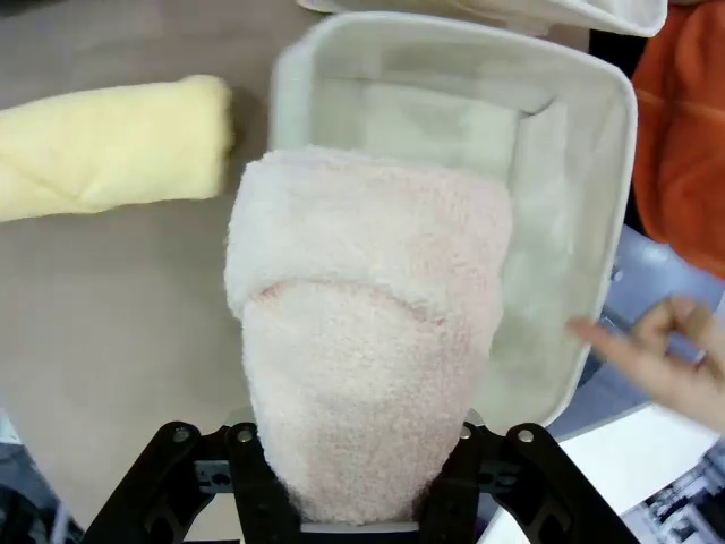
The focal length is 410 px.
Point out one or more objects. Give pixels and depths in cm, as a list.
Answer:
- pink towel [368, 340]: 8.1 cm

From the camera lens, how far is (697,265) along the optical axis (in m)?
0.406

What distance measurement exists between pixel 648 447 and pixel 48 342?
109.4 centimetres

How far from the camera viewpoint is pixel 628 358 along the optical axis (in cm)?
21.6

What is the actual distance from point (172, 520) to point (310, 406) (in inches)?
1.97

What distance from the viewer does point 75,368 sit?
306 millimetres

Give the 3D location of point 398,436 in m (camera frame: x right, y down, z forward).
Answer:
(0.008, 0.034, 0.085)

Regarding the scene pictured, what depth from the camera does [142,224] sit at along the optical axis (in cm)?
27.6

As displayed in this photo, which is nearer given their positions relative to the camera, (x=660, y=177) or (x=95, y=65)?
(x=95, y=65)

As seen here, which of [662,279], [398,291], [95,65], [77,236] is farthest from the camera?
[662,279]

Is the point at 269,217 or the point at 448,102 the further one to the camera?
the point at 448,102

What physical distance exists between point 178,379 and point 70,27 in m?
0.308

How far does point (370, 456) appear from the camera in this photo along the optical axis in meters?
0.085

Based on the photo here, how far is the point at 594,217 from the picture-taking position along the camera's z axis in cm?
26.4

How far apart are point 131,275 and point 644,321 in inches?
14.85

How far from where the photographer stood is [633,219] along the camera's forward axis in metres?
0.483

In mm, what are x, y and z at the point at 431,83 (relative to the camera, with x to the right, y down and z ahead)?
(50, -146, 277)

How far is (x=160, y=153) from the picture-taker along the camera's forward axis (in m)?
0.197
